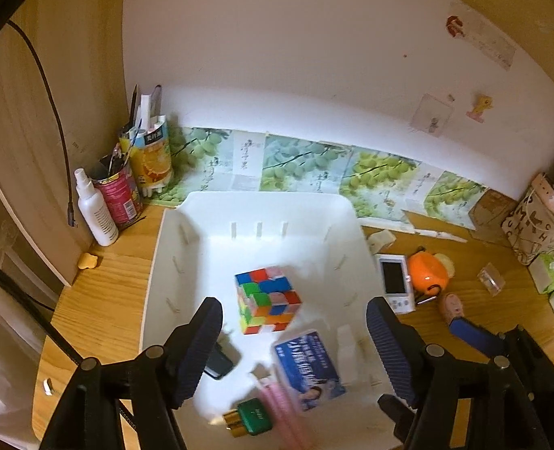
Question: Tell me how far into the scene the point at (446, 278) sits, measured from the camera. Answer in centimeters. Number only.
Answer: 31

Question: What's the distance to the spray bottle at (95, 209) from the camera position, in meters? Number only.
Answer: 0.28

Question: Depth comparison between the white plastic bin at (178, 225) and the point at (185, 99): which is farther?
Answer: point at (185, 99)

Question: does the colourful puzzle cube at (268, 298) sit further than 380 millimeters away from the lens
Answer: nope

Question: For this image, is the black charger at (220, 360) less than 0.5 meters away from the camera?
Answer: yep

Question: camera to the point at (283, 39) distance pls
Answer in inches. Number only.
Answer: 12

